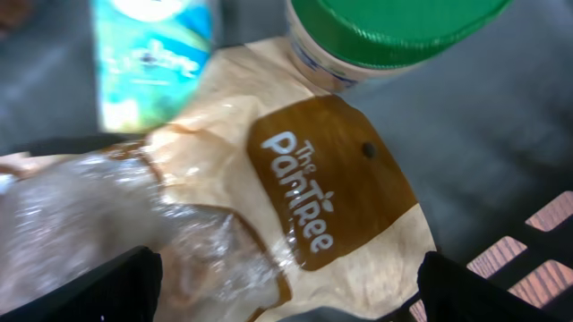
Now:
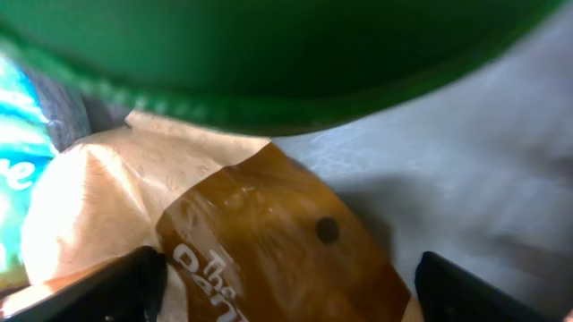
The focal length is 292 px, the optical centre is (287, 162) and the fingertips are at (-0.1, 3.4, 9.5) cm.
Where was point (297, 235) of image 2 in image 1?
[351, 148]
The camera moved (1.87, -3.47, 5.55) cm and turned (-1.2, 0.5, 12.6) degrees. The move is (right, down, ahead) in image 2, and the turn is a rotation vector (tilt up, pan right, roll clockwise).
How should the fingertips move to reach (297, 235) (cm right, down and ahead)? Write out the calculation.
In image 1: (351, 148)
Lens distortion: small
Corrected for the turn = (351, 148) rotated by (1.2, -0.5, -12.6) degrees = (343, 129)
Parallax in y = 129 - 235 = -106 px
Pixels from centre = 129 - 162 = -33 px
Depth = (focal length * move down - pixels from centre * move ahead) / parallax = (292 * (-3.47) - (-33) * 5.55) / (-106) = (-1013.24 - (-183.15)) / (-106) = -830.09 / (-106) = 7.8 cm
Right of the camera = (x - centre x) * depth / focal length = (297 - 287) * 7.8 / 292 = 0.3 cm
Down from the camera = (y - centre y) * depth / focal length = (235 - 162) * 7.8 / 292 = 1.9 cm
Offset = (right, down, depth) - fingertips = (0.3, 1.9, 7.8) - (-0.1, 3.4, 9.5) = (0.4, -1.5, -1.7) cm
Between the fingers? no
